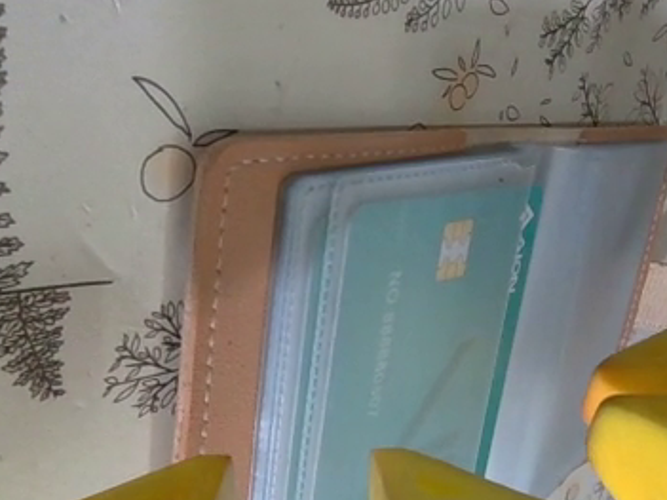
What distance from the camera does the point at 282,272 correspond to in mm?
110

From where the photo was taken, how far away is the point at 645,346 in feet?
0.552

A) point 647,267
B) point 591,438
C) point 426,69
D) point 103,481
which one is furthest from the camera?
point 647,267

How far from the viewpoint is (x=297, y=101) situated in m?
0.110

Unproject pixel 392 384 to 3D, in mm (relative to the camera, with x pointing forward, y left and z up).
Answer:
(135, -10, -24)

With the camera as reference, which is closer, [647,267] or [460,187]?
[460,187]

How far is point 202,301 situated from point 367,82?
0.045 metres

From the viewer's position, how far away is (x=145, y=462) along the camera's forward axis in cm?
11.1

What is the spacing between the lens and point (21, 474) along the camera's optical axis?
0.096m

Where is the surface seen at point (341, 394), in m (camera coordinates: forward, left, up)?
(0.126, -0.001, -0.024)

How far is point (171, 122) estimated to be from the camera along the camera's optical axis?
9.6 centimetres

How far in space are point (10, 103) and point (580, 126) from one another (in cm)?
13.6

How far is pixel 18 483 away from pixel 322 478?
5.2cm

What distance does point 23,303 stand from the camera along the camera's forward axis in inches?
3.47

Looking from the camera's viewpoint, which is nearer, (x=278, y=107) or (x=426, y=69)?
(x=278, y=107)

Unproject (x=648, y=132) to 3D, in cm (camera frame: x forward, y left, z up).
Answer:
(19.7, -8.2, 3.1)

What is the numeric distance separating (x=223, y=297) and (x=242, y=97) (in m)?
0.028

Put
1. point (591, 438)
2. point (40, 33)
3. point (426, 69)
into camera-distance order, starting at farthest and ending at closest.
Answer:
1. point (591, 438)
2. point (426, 69)
3. point (40, 33)

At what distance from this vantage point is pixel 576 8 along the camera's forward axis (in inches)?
6.29

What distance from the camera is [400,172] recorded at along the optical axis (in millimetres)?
120

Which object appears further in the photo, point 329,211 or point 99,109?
point 329,211

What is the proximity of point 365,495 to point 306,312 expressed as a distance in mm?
45

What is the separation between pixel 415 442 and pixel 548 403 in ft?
0.195
